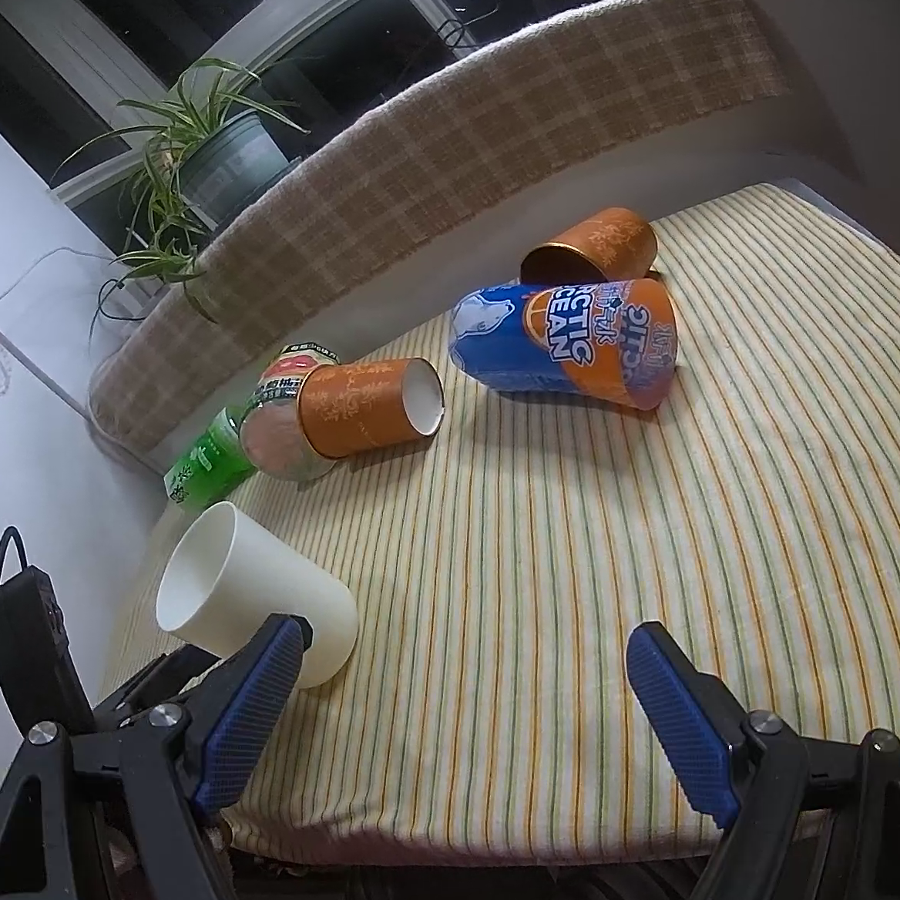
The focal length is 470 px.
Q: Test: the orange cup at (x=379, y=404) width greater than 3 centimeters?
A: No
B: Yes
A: B
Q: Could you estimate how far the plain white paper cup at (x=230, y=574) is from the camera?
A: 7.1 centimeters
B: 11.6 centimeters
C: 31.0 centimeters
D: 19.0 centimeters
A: D
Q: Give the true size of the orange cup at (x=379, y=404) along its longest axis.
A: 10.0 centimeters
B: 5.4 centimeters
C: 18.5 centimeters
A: A
